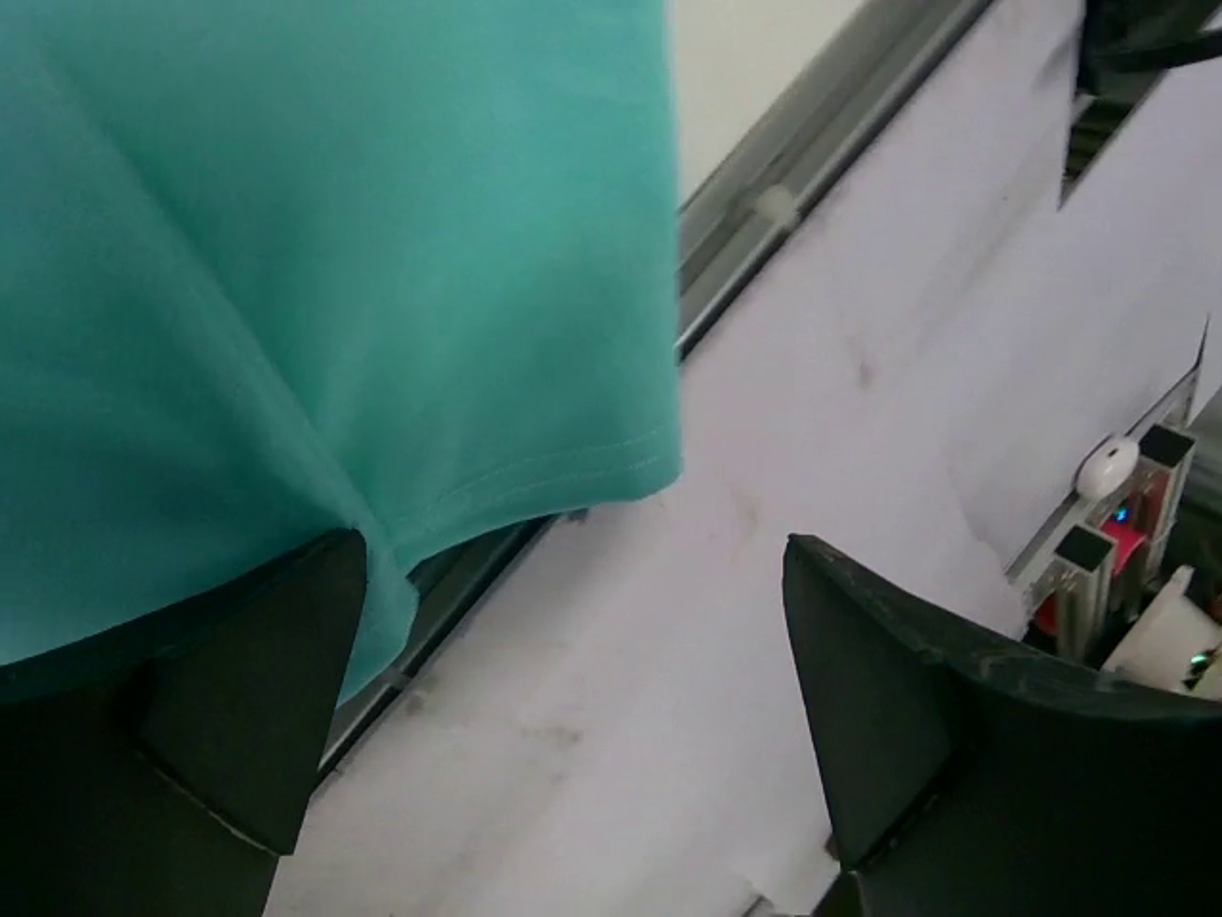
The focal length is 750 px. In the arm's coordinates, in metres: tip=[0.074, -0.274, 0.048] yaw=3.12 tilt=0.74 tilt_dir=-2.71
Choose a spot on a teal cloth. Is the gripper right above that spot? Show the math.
Teal cloth: pixel (337, 256)
Where the gripper would land: (491, 485)
Error right in the image ~ -0.023 m
Error up in the image ~ 0.056 m
Image right, in the arm's axes = (cos(yaw), sin(yaw)) = (cos(3.12), sin(3.12)) = (-1.000, 0.022)
Image up, in the arm's axes = (-sin(yaw), cos(yaw)) = (-0.022, -1.000)
Move = error right * image right + error up * image up = -0.023 * (-1.000, 0.022) + 0.056 * (-0.022, -1.000) = (0.022, -0.057) m
New position = tip + move = (0.074, -0.274) + (0.022, -0.057) = (0.096, -0.331) m
Length of the move = sqrt(0.022**2 + (-0.057)**2) = 0.061 m
Lined up (within 0.02 m)? 0.061 >= 0.02, so no
